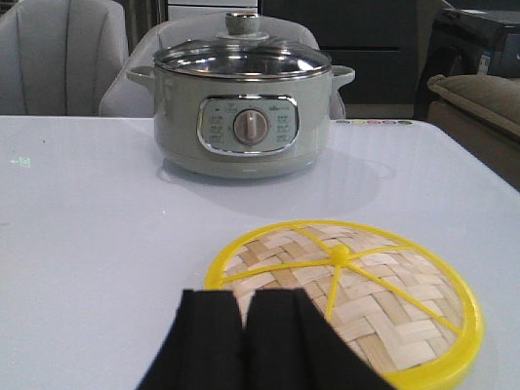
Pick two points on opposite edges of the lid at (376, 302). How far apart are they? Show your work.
Actual span ≈ 21.5 cm
Endpoints: (241, 237), (477, 352)
Apparent span = √((477 - 241)² + (352 - 237)²) = 263 px
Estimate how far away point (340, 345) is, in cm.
8.6
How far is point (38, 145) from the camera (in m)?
0.729
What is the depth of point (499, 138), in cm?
130.3
